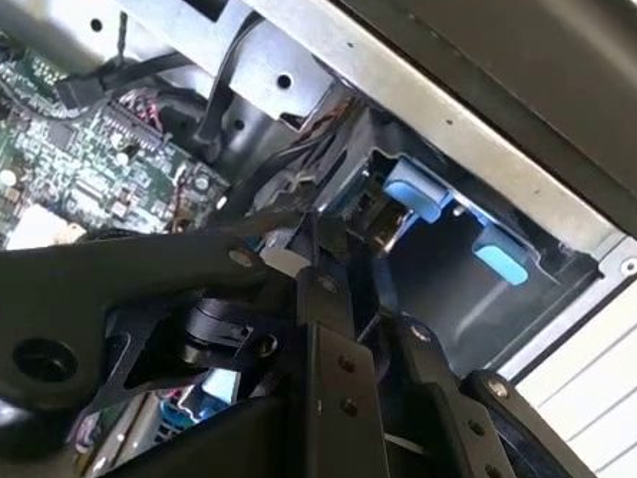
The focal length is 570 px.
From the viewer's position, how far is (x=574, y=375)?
360 millimetres

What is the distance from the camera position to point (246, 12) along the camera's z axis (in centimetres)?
18.9

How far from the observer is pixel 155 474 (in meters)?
0.065

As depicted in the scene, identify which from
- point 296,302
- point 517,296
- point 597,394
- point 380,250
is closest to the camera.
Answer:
point 296,302

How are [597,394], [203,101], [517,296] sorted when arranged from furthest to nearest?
[597,394]
[203,101]
[517,296]

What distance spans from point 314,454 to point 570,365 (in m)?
0.335

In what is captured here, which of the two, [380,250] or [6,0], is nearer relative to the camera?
[380,250]

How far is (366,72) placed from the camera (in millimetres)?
128

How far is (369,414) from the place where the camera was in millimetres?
82

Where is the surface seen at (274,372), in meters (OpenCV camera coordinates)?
(-0.008, 0.023, 0.097)

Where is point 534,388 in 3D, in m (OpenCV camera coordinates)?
(0.142, 0.098, 0.366)

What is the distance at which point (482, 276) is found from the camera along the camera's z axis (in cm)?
21.2

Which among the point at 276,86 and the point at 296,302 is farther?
the point at 276,86

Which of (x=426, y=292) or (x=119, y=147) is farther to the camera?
(x=119, y=147)

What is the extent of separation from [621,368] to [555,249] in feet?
0.817

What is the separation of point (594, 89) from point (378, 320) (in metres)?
0.070

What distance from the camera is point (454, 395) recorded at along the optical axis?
0.096 m

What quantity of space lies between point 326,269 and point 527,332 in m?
0.072

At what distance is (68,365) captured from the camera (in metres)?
0.069

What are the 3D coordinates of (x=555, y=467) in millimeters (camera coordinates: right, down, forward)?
(42, 40, 97)

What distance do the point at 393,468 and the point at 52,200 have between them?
0.911 feet

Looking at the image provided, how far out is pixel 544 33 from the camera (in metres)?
0.122

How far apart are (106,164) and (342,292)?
8.50 inches
